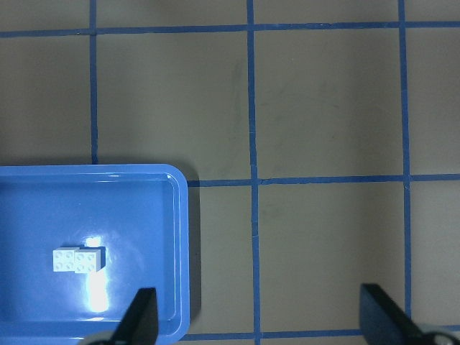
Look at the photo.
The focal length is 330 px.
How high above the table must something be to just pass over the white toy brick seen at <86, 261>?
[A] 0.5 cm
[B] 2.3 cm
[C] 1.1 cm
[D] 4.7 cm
B
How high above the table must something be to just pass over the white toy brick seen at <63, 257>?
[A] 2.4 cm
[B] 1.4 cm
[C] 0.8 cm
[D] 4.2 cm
A
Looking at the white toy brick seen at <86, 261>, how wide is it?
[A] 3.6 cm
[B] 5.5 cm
A
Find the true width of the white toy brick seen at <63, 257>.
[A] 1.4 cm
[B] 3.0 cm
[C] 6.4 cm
B
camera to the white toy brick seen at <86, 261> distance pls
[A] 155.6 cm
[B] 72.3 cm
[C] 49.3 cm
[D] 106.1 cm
C
